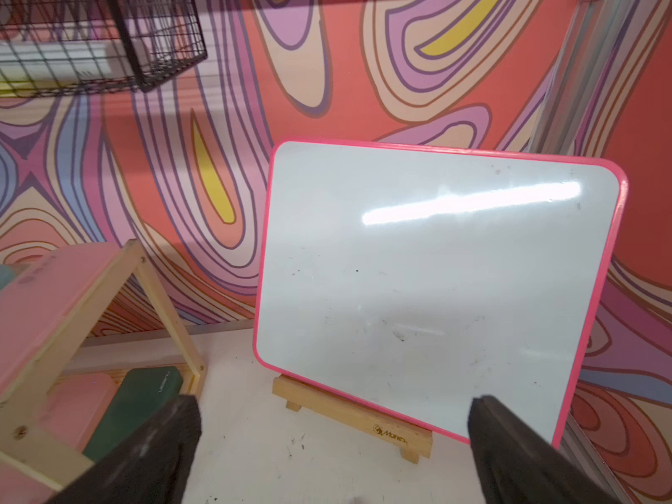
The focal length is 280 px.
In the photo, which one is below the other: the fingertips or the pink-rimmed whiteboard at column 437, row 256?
the fingertips
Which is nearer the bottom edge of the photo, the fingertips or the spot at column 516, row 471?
the spot at column 516, row 471
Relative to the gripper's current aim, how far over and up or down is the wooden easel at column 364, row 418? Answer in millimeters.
right by 28 and down by 210
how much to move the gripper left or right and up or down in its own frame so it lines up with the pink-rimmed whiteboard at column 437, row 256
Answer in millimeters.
right by 101 and down by 47
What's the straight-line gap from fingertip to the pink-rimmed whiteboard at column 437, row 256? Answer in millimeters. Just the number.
228
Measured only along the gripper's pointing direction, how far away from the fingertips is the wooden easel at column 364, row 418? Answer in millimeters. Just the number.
142
